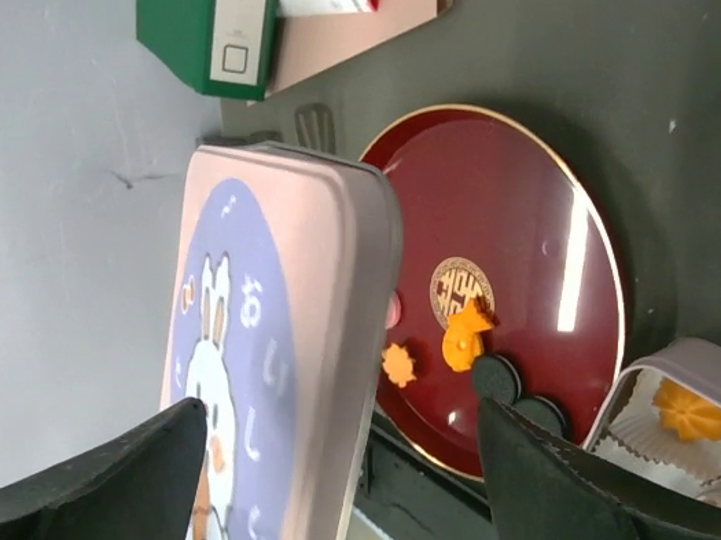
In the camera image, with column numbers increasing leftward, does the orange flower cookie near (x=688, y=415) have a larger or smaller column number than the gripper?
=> smaller
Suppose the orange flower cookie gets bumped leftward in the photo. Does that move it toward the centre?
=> yes
